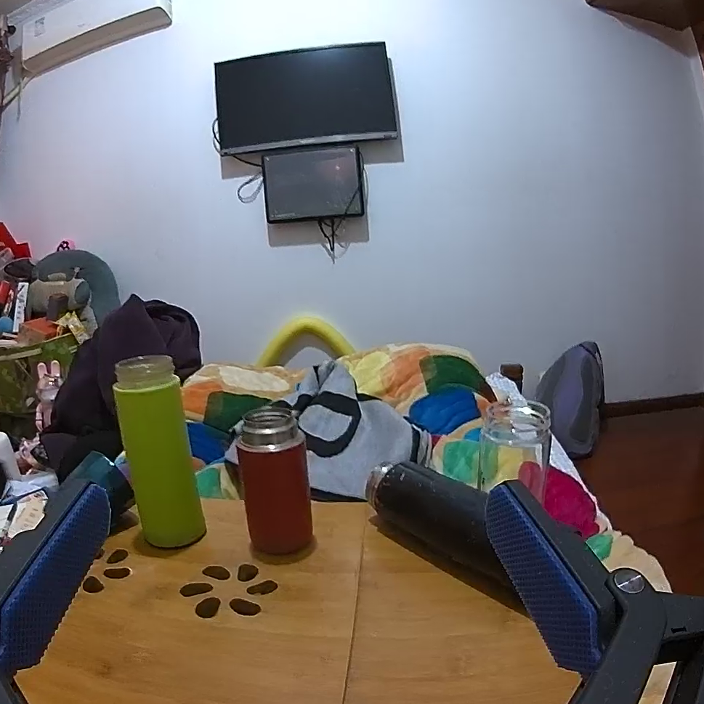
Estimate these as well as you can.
the shorter red cup at pixel (275, 482) broader than 0.03 metres
Answer yes or no. -> yes
Could you estimate how far the colourful quilt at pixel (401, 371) is from the camera (m)? -> around 1.063 metres
What is the distance between the camera and the dark teal cup at pixel (101, 470) (m)? -> around 0.422 metres
Can you measure the black flask at pixel (439, 517) to the round wooden table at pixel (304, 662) (m)? -> around 0.163 metres
